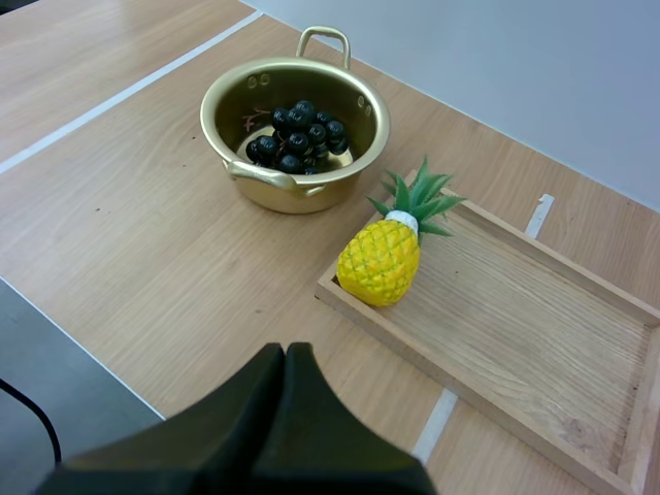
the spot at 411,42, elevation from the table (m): 0.052
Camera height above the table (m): 0.310
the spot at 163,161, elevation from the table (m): 0.000
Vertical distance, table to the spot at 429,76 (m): 0.024
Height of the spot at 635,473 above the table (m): 0.024
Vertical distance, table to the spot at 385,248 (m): 0.068
